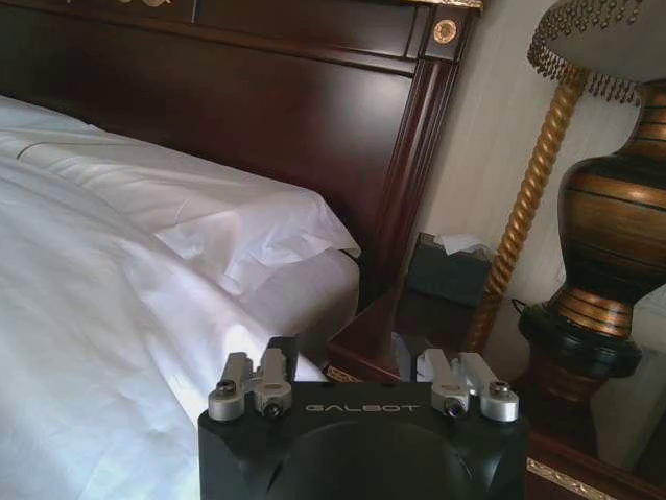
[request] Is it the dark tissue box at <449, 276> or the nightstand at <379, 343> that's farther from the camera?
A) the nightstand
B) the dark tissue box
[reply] B) the dark tissue box
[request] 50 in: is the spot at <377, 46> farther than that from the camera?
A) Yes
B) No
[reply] B) No
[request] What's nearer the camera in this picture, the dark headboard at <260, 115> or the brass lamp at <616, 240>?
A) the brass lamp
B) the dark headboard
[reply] A) the brass lamp
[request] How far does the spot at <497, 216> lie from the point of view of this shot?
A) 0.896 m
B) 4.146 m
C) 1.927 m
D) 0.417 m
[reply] A) 0.896 m
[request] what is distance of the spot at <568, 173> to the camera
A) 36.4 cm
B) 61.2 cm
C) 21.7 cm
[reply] B) 61.2 cm
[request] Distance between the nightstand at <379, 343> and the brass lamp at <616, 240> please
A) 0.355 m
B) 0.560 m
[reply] A) 0.355 m
